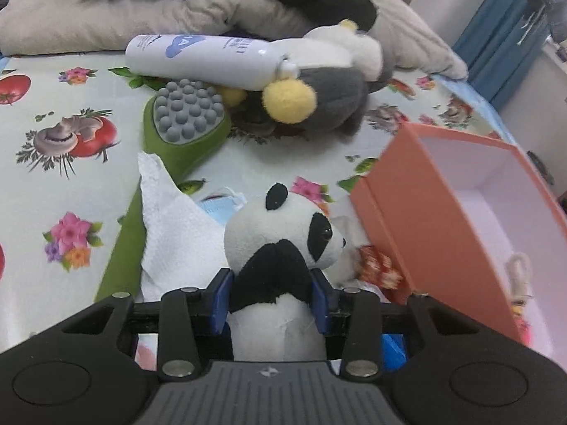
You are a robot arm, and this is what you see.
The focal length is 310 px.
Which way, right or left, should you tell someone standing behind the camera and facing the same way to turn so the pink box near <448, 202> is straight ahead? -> right
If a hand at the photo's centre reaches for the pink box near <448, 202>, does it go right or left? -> right
